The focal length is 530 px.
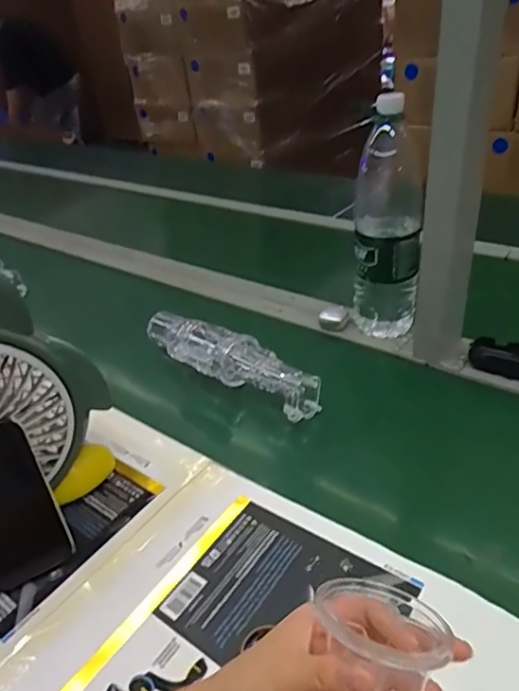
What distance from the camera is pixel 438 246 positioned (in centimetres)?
62.2

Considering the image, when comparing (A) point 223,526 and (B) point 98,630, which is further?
(A) point 223,526

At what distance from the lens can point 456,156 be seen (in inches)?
22.16

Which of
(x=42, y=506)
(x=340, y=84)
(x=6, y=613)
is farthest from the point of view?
(x=340, y=84)

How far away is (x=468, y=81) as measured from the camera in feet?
1.715

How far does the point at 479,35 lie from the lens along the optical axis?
0.502 m

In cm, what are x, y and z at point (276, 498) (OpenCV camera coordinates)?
(1.7, 16.0, 55.0)

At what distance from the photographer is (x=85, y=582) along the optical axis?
484 mm

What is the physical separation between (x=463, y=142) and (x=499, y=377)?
304mm

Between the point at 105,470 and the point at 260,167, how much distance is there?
2.123 m

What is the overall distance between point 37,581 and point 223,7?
2.190 m

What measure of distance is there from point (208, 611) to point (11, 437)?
0.235 meters

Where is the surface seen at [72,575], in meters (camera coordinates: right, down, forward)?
(-0.174, 0.214, 0.489)

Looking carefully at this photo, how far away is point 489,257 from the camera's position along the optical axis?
983mm

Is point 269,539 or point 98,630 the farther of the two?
point 269,539

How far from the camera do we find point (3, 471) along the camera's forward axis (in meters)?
0.531

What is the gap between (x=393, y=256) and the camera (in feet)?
2.274

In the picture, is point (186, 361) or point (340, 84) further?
point (340, 84)

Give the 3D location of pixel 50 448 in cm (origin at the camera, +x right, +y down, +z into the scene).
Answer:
(-21.0, 10.3, 53.0)

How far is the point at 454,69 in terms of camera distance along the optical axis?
521 millimetres

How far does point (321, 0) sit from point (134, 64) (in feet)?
2.971

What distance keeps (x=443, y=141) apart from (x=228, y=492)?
437 millimetres

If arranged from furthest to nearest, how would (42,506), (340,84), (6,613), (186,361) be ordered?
(340,84) > (186,361) > (42,506) > (6,613)
